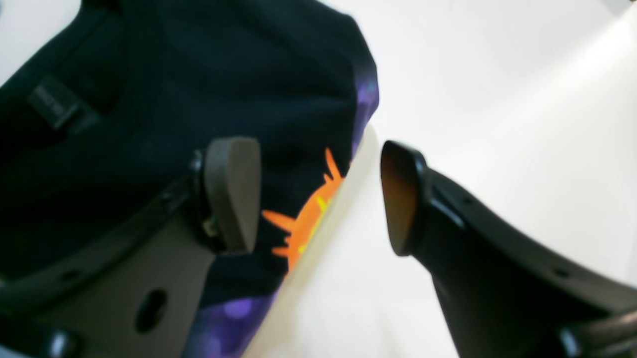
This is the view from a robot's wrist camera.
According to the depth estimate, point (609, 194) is 25 centimetres from the camera.
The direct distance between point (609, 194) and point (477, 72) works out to 17 centimetres.
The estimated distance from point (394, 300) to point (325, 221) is 8 centimetres.
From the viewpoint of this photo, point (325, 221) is 20 centimetres away.
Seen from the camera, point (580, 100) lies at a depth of 28 centimetres.
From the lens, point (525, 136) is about 25 centimetres away.
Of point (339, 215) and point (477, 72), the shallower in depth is point (339, 215).
